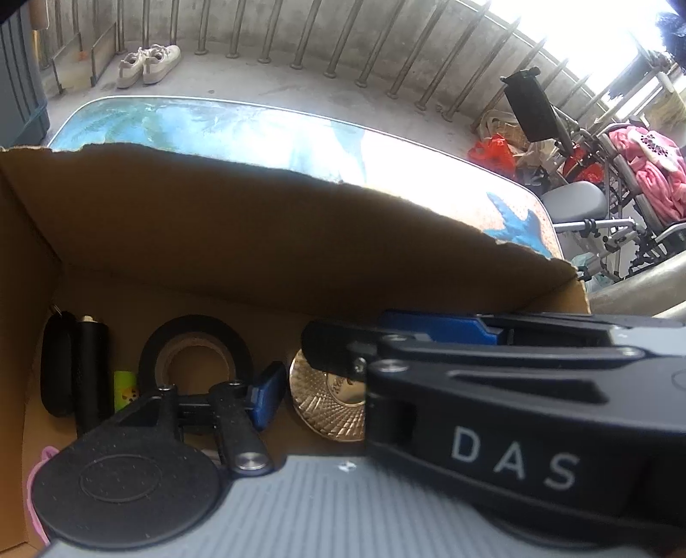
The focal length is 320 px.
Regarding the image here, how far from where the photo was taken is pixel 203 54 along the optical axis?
101.5cm

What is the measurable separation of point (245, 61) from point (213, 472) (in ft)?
4.858

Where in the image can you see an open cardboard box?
[257, 241]

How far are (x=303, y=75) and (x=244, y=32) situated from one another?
13.12 inches

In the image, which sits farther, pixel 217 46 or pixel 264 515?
pixel 217 46

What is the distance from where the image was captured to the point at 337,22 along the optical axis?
0.938 m

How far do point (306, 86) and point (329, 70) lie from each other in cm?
14.6

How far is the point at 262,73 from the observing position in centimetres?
107.5

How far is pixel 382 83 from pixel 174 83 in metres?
0.877

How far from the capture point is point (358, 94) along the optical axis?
1207 mm

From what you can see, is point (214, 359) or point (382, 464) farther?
point (214, 359)

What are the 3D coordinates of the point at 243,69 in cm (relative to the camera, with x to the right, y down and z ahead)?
(-42.4, -89.7, 104.9)

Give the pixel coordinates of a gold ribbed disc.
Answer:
(326,408)

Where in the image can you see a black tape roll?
(193,326)

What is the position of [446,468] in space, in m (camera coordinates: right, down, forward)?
(0.019, 0.034, 0.053)

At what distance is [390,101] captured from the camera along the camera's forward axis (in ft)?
4.150

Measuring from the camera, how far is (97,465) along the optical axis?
0.045m

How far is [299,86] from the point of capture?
1111 millimetres

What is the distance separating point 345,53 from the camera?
3.547 feet

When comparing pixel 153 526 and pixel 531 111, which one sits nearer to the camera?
pixel 153 526
